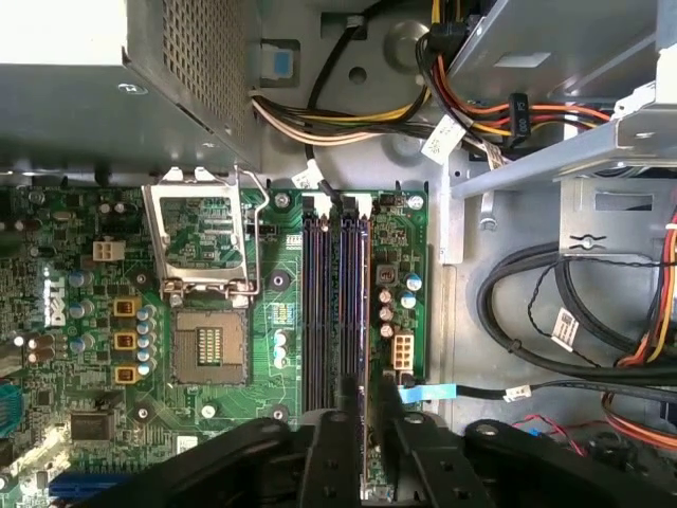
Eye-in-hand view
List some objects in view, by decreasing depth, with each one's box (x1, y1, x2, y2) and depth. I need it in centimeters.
black cable: [476, 248, 677, 385]; 23.3 cm
metal drive bracket: [439, 162, 468, 266]; 23.2 cm
black cable: [305, 0, 413, 160]; 23.1 cm
green computer motherboard: [0, 187, 427, 507]; 23.0 cm
black cable: [492, 241, 560, 271]; 23.0 cm
metal drive bracket: [142, 167, 270, 308]; 22.3 cm
multicolored wire bundle: [252, 0, 609, 159]; 22.1 cm
black cable: [317, 179, 343, 211]; 22.0 cm
black cable: [554, 260, 677, 358]; 21.4 cm
black cable: [456, 380, 677, 403]; 21.2 cm
black cable: [527, 257, 674, 352]; 21.1 cm
metal drive bracket: [560, 178, 677, 258]; 18.6 cm
metal drive bracket: [452, 0, 677, 199]; 10.2 cm

